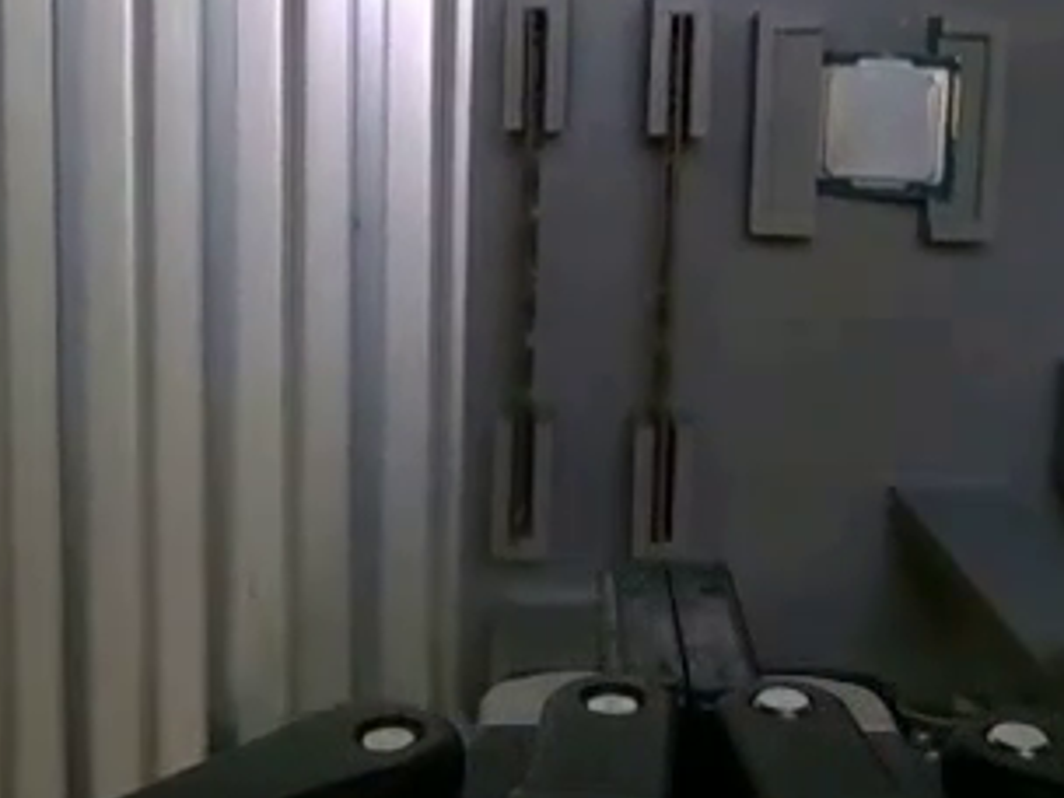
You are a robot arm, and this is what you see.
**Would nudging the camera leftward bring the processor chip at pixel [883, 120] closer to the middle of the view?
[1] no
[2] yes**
1

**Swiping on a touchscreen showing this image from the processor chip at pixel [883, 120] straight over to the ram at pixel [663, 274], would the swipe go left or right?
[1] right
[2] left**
2

